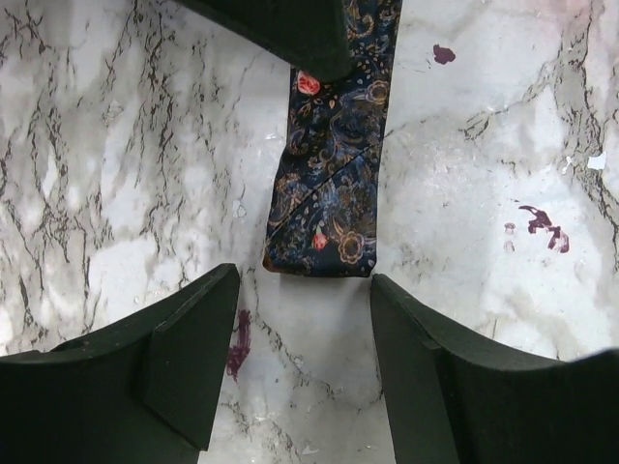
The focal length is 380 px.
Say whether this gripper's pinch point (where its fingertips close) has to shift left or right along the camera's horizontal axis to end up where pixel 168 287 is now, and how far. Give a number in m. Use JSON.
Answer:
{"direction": "left", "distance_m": 0.053}

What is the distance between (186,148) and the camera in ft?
0.520

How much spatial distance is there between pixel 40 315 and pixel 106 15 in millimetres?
131

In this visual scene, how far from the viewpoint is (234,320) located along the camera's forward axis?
0.155 metres

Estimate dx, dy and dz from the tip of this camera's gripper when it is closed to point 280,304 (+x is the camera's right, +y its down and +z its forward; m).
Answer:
(-0.007, 0.009, 0.006)

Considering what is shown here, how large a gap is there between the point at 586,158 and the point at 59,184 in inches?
8.66

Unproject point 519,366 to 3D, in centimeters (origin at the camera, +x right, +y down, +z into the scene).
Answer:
(3.4, 2.1, 6.1)

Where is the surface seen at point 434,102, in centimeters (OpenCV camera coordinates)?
(5.1, -5.5, 15.6)

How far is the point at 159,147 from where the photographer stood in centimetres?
15.9

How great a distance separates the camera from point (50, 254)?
15.9 centimetres

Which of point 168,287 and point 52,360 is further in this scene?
point 168,287

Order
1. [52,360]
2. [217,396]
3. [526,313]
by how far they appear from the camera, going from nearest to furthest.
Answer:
[52,360] → [217,396] → [526,313]

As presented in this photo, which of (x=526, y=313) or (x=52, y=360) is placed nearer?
(x=52, y=360)

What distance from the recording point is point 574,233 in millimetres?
152

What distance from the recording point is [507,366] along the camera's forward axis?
0.060 m

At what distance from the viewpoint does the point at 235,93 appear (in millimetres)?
159

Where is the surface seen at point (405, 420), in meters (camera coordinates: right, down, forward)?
(0.022, 0.043, 0.087)

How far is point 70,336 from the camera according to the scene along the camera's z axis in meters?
0.157

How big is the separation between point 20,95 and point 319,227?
0.472ft

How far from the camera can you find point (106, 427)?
64 mm

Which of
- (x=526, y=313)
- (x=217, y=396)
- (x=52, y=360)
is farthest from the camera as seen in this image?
(x=526, y=313)

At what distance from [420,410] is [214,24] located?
6.46 inches

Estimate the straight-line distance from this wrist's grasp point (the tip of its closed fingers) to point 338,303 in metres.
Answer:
0.020

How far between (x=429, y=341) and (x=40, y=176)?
0.170 m

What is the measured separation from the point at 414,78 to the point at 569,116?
65mm

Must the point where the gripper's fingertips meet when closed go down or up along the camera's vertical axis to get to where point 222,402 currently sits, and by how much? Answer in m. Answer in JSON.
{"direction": "down", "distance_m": 0.049}

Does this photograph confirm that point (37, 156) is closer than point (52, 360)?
No
